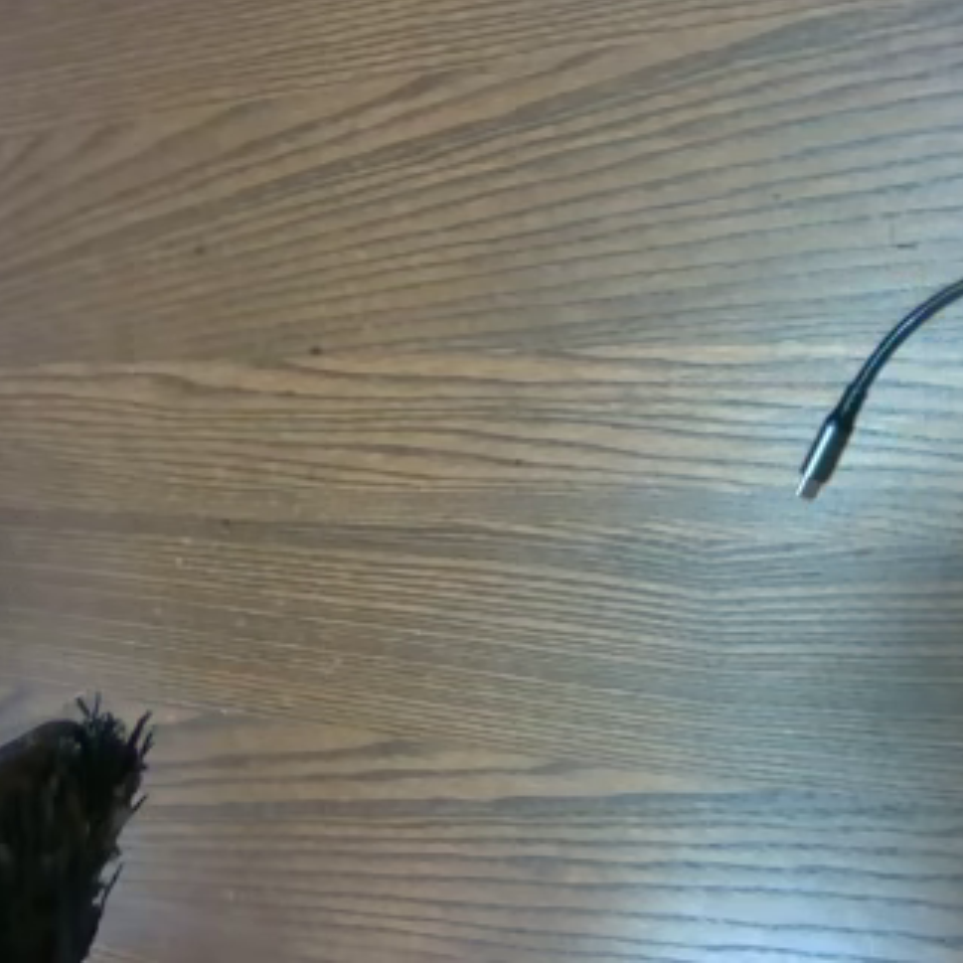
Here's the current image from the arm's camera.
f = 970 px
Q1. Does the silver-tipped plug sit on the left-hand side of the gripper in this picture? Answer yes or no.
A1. no

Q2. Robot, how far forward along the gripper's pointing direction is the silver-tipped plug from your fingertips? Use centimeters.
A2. approx. 24.3 centimeters

